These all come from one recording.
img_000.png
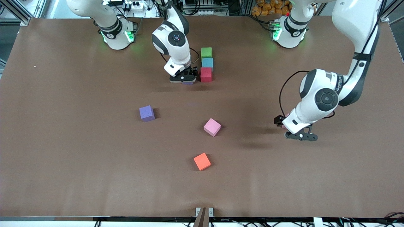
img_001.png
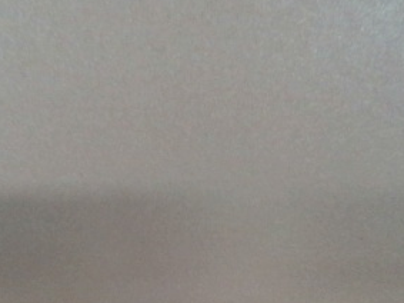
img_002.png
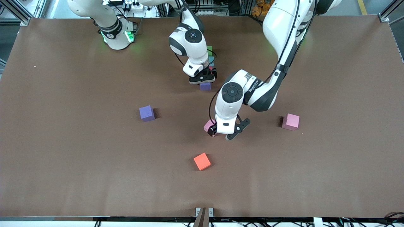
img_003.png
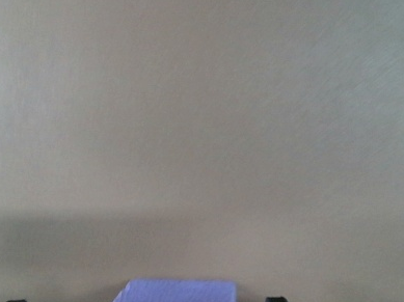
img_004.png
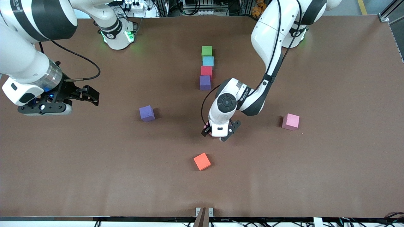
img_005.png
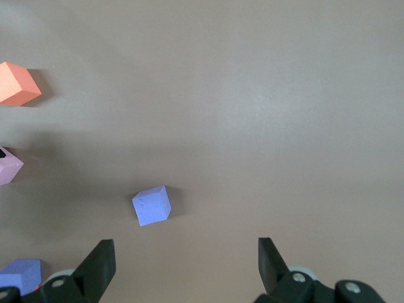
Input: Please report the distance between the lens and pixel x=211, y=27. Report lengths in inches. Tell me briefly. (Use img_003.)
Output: 8.8 in or so.
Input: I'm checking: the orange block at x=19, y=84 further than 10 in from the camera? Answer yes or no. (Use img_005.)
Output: Yes
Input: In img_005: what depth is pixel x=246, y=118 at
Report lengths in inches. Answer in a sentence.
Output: The depth is 21.3 in.
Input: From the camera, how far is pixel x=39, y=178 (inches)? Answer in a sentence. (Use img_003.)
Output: The camera is 9.2 in from pixel x=39, y=178.
